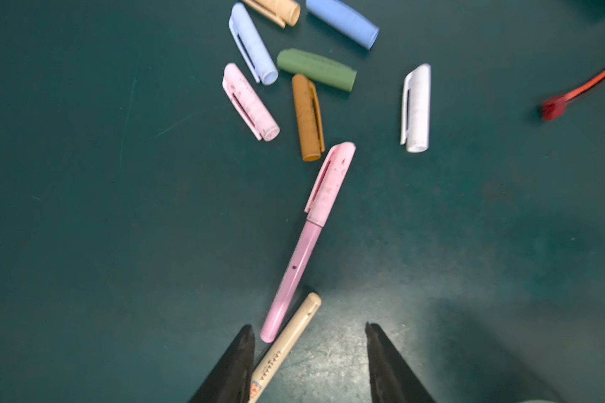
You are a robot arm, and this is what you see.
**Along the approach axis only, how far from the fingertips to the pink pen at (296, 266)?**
Close to 65 millimetres.

